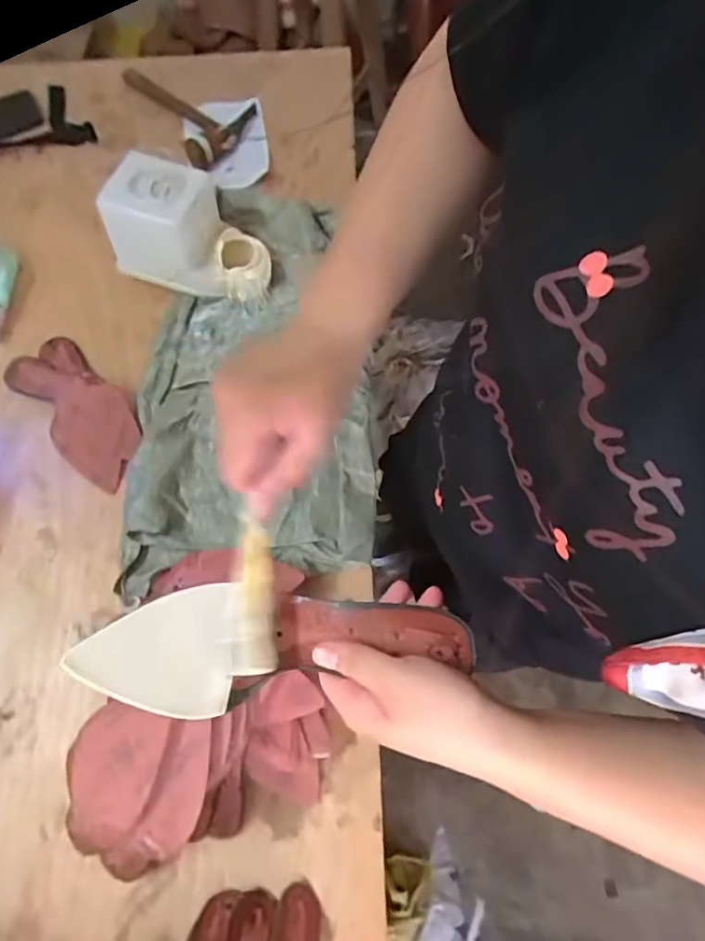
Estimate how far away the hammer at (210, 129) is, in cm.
83.3
